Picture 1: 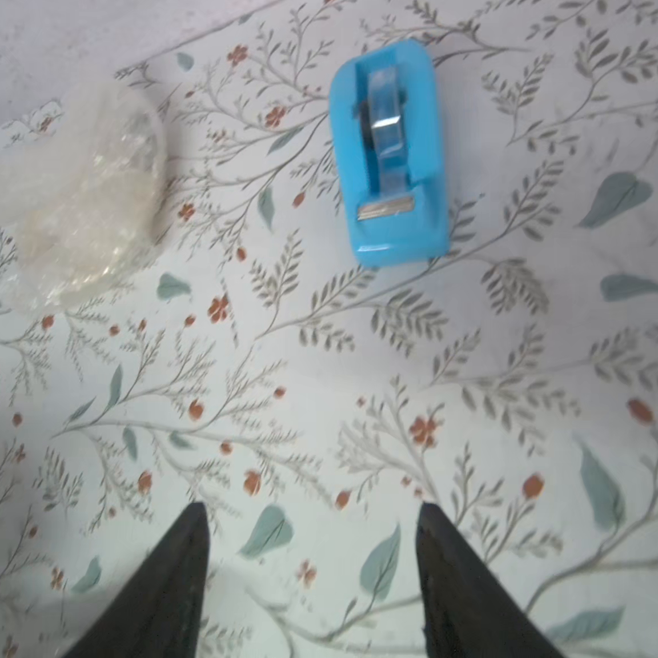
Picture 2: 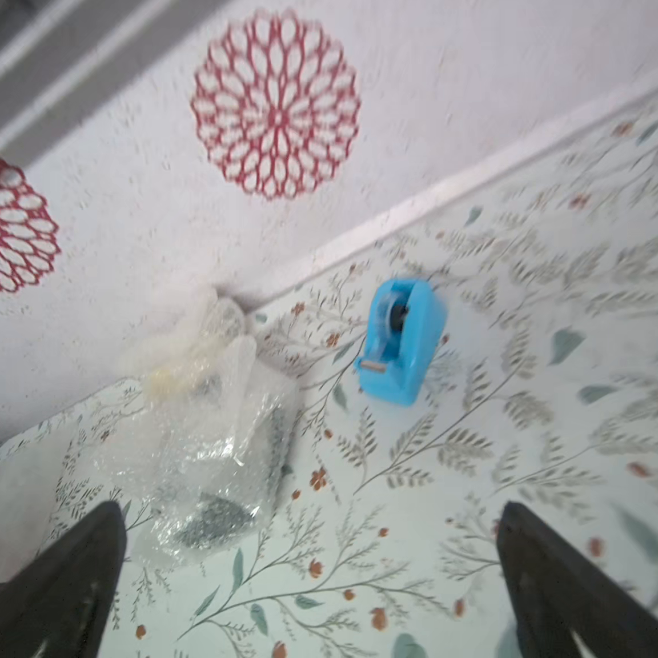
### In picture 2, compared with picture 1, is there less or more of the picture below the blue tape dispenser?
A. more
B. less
B

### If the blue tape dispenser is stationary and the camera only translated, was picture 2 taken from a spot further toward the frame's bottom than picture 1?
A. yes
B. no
B

